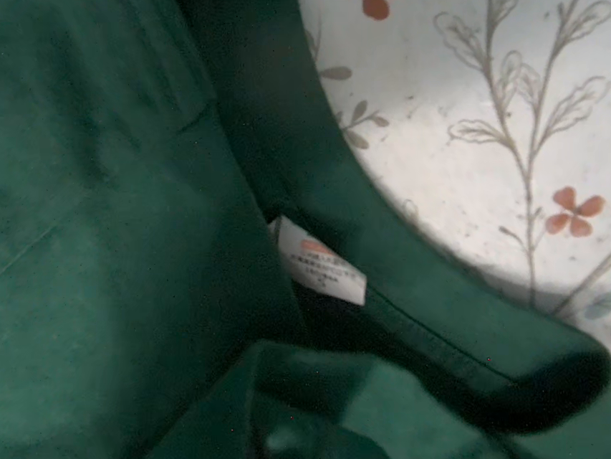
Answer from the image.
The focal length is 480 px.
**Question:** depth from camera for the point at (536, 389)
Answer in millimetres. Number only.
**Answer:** 157

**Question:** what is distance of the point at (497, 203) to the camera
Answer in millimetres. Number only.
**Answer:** 142

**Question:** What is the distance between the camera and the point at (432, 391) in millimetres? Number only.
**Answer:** 158

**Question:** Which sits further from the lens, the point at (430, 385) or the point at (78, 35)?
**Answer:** point at (430, 385)

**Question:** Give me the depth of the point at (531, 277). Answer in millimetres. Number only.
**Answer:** 149

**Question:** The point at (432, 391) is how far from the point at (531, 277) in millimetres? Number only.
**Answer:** 43

